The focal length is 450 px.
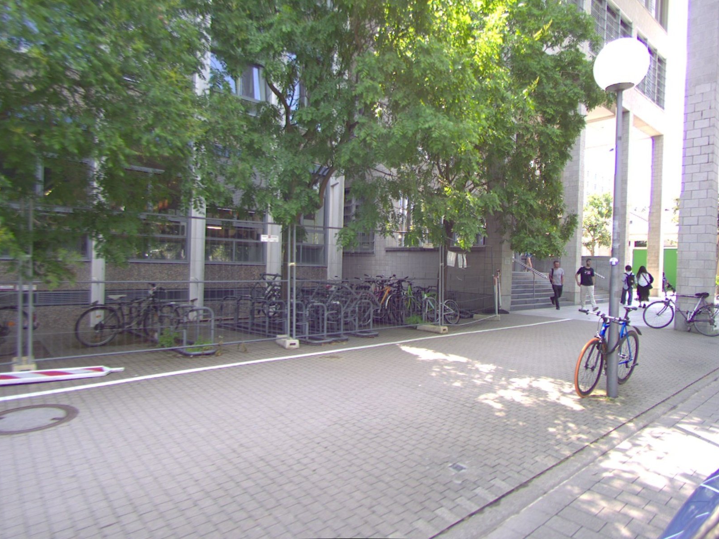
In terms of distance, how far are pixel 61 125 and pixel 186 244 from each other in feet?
31.8

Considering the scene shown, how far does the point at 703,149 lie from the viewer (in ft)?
34.4

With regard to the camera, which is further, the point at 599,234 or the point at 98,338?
the point at 599,234

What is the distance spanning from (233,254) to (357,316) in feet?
21.5

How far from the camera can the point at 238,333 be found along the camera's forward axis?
346 inches

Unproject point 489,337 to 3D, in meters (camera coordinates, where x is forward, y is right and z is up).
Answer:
(8.69, 2.53, -1.27)

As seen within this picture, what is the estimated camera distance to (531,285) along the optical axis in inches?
718

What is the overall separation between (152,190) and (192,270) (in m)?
5.74

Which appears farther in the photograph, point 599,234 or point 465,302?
point 599,234

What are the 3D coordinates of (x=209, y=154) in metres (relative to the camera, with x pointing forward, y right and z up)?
(6.60, -2.23, 1.64)

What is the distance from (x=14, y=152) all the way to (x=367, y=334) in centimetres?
597

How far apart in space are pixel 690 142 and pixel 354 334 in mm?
9246

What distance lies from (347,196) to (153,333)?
4.13m

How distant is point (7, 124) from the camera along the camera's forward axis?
441 cm

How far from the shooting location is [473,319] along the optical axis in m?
12.1

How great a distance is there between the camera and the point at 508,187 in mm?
8977

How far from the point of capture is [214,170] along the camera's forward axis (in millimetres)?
6642

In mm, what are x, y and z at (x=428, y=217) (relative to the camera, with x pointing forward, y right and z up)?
(7462, 1169, 836)

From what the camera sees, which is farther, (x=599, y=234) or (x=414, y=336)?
(x=599, y=234)

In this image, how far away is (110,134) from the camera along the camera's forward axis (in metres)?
4.86

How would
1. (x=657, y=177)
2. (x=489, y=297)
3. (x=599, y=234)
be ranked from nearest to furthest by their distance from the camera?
(x=489, y=297)
(x=657, y=177)
(x=599, y=234)

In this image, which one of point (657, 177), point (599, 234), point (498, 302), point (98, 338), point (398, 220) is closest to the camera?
point (98, 338)

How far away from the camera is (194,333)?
8.55 meters
